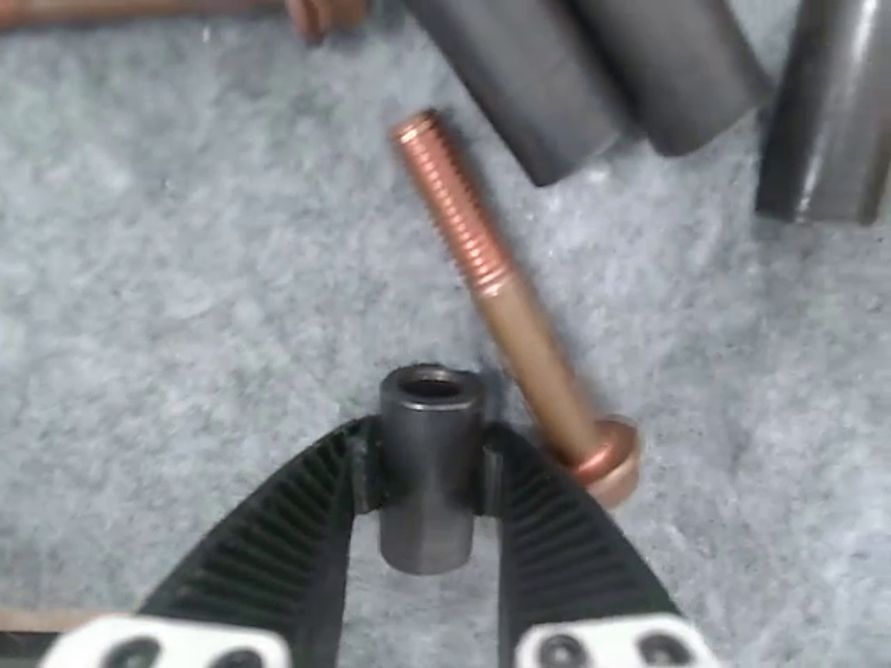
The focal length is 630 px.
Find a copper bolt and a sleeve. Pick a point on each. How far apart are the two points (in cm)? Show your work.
Copper bolt: at (510, 298), depth ≈ 10.3 cm
Sleeve: at (430, 472), depth ≈ 10.5 cm
Offset across the image ≈ 3.2 cm
Depth offset = 10.5 - 10.3 = 0.2 cm
Distance = √(offset across the image² + depth offset²) = √(3.2² + 0.2²) = 3.2 cm
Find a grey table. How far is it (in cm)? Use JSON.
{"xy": [167, 251], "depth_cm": 10.5}
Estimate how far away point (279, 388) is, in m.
0.114
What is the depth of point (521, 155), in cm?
9.3
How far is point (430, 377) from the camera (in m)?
0.113
